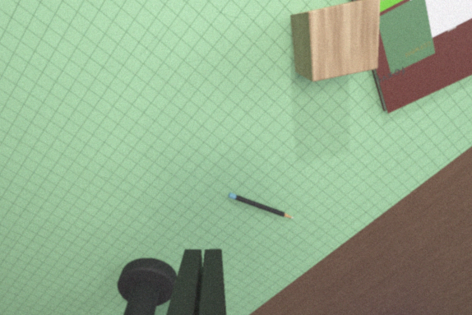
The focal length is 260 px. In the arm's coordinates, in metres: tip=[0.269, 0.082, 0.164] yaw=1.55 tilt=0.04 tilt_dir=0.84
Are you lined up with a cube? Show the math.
Cube: pixel (336, 39)
Going straight down, the gripper lands at: (212, 105)
Offset right in the picture ≈ 0.111 m
Offset up in the picture ≈ 0.073 m
Picture right, in the arm's axes = (cos(yaw), sin(yaw)) = (cos(1.55), sin(1.55)) = (0.021, 1.000)
Picture up, in the arm's axes = (-sin(yaw), cos(yaw)) = (-1.000, 0.021)
Move = offset right × picture right + offset up × picture up = 0.111 × (0.021, 1.000) + 0.073 × (-1.000, 0.021) = (-0.071, 0.113) m
Goal = tip + move = (0.269, 0.082) + (-0.071, 0.113) = (0.198, 0.195) m
Length of the move = √((-0.071)² + 0.113²) = 0.133 m
Lined up (within 0.02 m)? 0.133 ≥ 0.02, so no
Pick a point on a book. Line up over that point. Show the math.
Book: pixel (423, 13)
Going straight down, the gripper lands at: (212, 105)
Offset right in the picture ≈ 0.220 m
Offset up in the picture ≈ 0.095 m
Picture right, in the arm's axes = (cos(yaw), sin(yaw)) = (cos(1.55), sin(1.55)) = (0.021, 1.000)
Picture up, in the arm's axes = (-sin(yaw), cos(yaw)) = (-1.000, 0.021)
Move = offset right × picture right + offset up × picture up = 0.220 × (0.021, 1.000) + 0.095 × (-1.000, 0.021) = (-0.090, 0.222) m
Goal = tip + move = (0.269, 0.082) + (-0.090, 0.222) = (0.179, 0.304) m
Length of the move = √((-0.090)² + 0.222²) = 0.240 m
Already lined up (within 0.02 m)? 0.240 ≥ 0.02, so no
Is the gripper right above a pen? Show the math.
Pen: pixel (258, 205)
Going straight down, the gripper lands at: (212, 105)
Offset right in the picture ≈ 0.059 m
Offset up in the picture ≈ -0.144 m
Picture right, in the arm's axes = (cos(yaw), sin(yaw)) = (cos(1.55), sin(1.55)) = (0.021, 1.000)
Picture up, in the arm's axes = (-sin(yaw), cos(yaw)) = (-1.000, 0.021)
Move = offset right × picture right + offset up × picture up = 0.059 × (0.021, 1.000) + (-0.144) × (-1.000, 0.021) = (0.145, 0.056) m
Goal = tip + move = (0.269, 0.082) + (0.145, 0.056) = (0.414, 0.138) m
Length of the move = √(0.145² + 0.056²) = 0.155 m
Lined up (within 0.02 m)? 0.155 ≥ 0.02, so no
